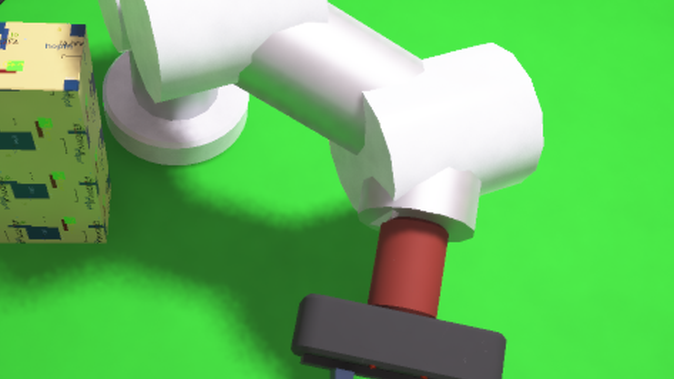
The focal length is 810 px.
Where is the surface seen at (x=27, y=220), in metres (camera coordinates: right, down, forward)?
(-0.259, 0.026, 0.662)

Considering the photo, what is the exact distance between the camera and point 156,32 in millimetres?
487

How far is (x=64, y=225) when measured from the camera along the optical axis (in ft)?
2.212

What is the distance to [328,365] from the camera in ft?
1.727

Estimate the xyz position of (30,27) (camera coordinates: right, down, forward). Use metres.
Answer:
(-0.215, -0.113, 0.555)

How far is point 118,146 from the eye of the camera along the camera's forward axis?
2.504ft

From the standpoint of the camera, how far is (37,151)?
1.916ft

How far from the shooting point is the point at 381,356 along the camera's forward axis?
1.694 feet

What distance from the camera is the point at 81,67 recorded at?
0.548 metres

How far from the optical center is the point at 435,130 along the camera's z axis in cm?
53.5

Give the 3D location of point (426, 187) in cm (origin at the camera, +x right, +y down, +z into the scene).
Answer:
(5.8, -0.1, 53.8)

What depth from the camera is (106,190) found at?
0.698 m

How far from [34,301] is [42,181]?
4.51 inches
